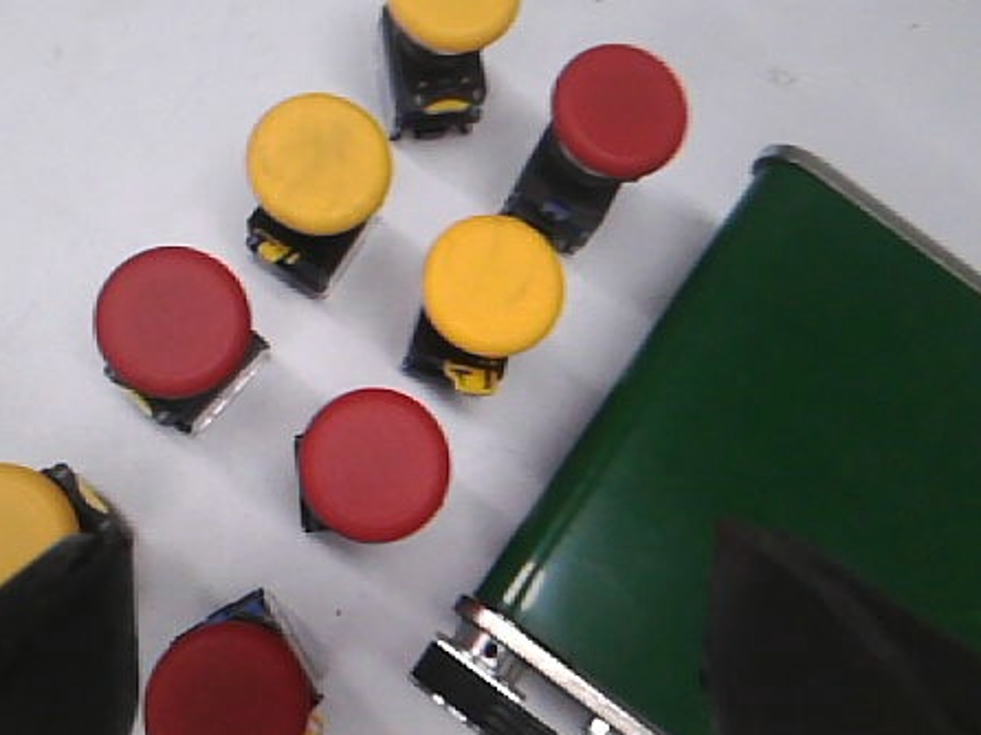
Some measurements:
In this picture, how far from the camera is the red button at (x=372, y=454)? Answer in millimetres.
267 mm from the camera.
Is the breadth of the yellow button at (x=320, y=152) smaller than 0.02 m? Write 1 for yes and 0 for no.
0
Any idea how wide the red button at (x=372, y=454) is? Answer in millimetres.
It's about 37 mm across.
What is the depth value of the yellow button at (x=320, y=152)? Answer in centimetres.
Somewhere near 28.2 cm.
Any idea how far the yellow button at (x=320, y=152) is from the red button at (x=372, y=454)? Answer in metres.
It comes to 0.080 m.
